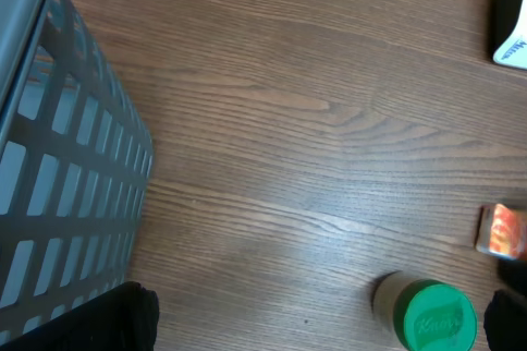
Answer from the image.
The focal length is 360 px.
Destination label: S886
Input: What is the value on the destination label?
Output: The destination label value is S886.
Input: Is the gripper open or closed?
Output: The gripper is open, as its dark fingers are far apart at opposite sides of the view.
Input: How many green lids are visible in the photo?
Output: There is one green lid visible.
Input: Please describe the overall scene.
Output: The photo looks down on a brown wood-grain surface, with a grey plastic basket with rectangular openings at the left. A jar with a green lid stands at the lower right, near a small orange and white item that is partly out of view. Part of a black and white object appears in the upper right corner, and dark gripper fingers are visible at the lower left and right edges.
Input: Report fingertip-to-grey basket at pixel (x=33, y=200) range. Report lengths in centimetres.
Output: 12.6 centimeters
